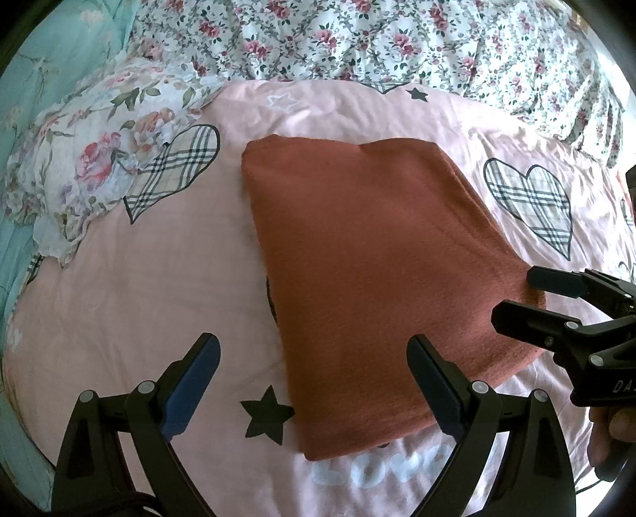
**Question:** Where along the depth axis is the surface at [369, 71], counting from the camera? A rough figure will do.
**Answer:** 356 mm

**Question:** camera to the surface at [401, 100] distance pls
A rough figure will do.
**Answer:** 340 mm

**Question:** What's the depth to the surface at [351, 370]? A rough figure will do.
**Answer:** 149 mm

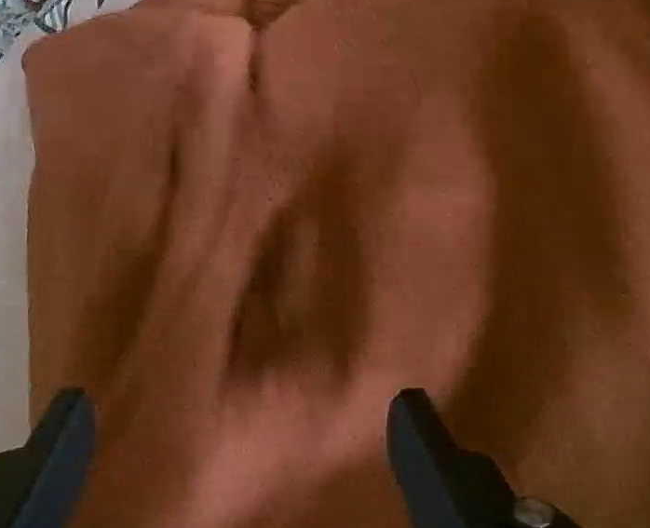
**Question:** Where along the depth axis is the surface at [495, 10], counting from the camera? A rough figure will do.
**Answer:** 125 mm

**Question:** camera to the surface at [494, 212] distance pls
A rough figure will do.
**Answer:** 132 mm

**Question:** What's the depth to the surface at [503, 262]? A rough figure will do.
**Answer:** 131 mm

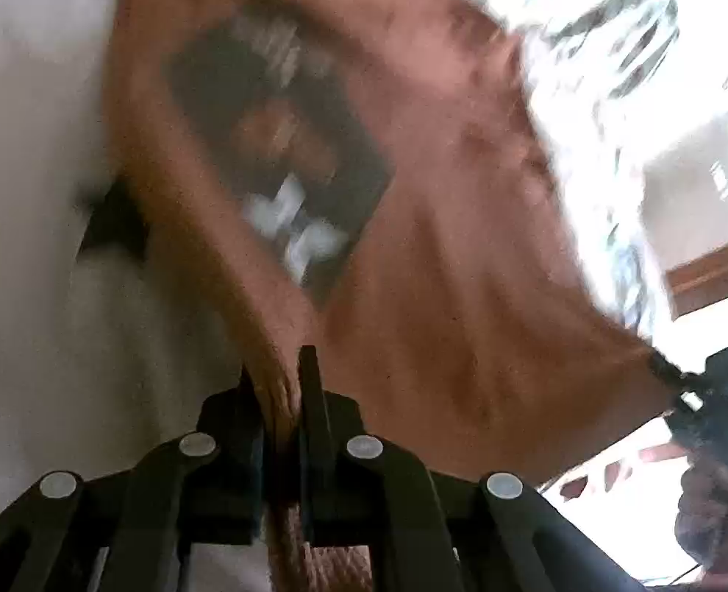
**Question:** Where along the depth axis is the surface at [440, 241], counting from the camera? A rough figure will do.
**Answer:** 366 mm

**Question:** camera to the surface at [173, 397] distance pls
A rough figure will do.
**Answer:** 181 mm

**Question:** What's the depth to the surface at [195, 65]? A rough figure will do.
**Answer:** 233 mm

